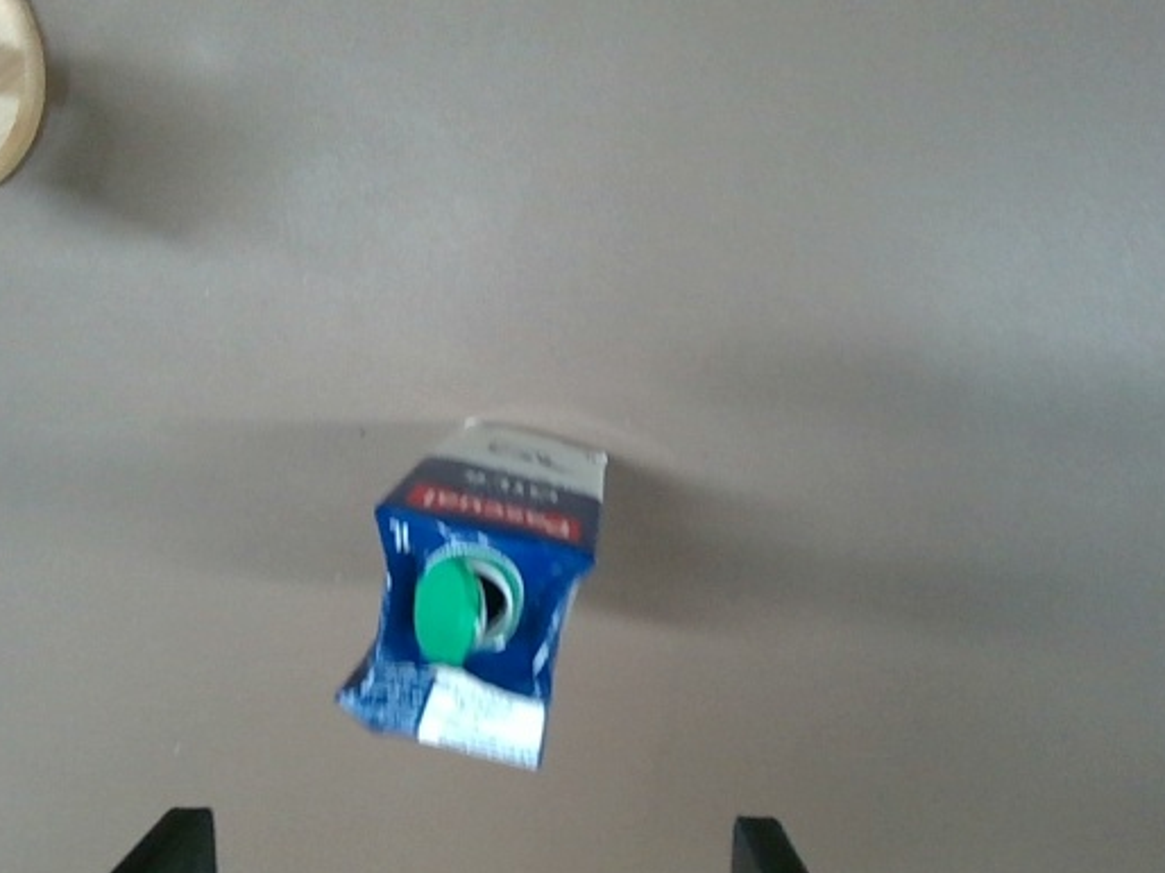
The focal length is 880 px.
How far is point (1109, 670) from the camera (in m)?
0.459
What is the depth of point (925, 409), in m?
0.432
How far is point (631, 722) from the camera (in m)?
0.492
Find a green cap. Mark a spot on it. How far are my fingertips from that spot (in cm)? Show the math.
Where the fingertips would meet: pixel (475, 863), depth ≈ 16.4 cm
Green cap: pixel (449, 595), depth ≈ 26.6 cm
Forward = object depth - fingertip depth = 26.6 - 16.4 = 10.2 cm
Right of the fingertips ≈ -1.4 cm
Down from the fingertips ≈ -4.3 cm
Straight-line distance = √(forward² + right² + down²) = √(10.2² + (-1.4)² + (-4.3)²) = 11.2 cm
